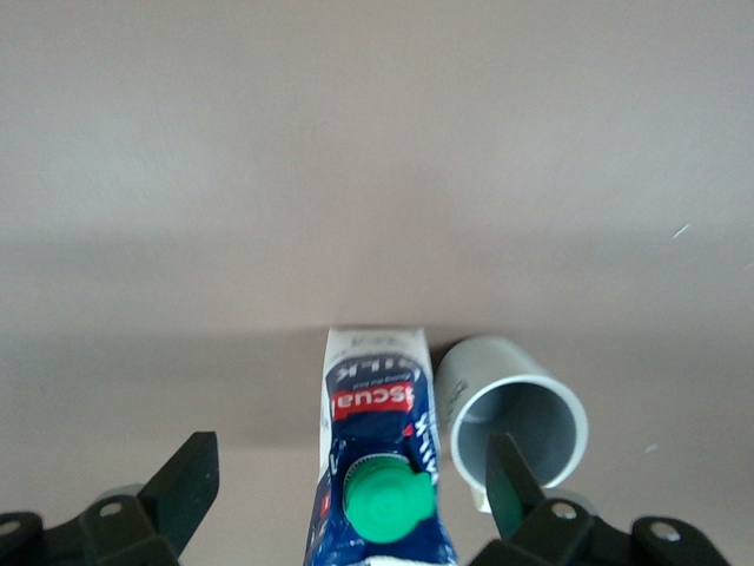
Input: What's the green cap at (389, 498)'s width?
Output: 35 millimetres
